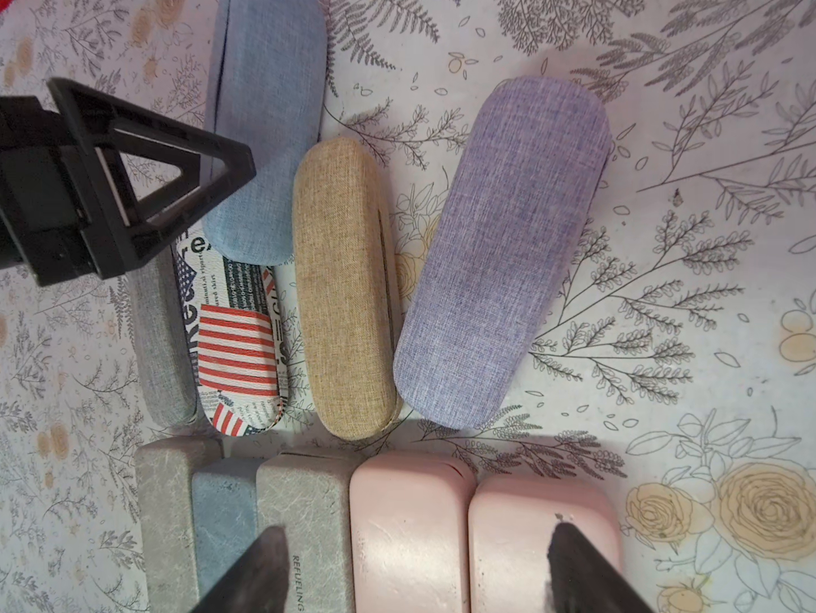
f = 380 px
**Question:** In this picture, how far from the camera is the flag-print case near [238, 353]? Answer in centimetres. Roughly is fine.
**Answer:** Roughly 25 centimetres from the viewpoint.

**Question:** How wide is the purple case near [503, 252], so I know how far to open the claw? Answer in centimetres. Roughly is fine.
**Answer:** I'd say 6 centimetres.

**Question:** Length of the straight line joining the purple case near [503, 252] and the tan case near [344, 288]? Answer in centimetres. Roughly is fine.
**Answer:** That's roughly 9 centimetres.

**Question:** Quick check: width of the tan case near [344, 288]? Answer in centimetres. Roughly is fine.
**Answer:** About 6 centimetres, judging by the image.

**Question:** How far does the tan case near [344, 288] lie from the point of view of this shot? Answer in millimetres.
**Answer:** Estimated at 213 millimetres.

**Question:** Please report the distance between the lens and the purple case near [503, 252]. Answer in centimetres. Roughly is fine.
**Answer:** About 18 centimetres from the camera.

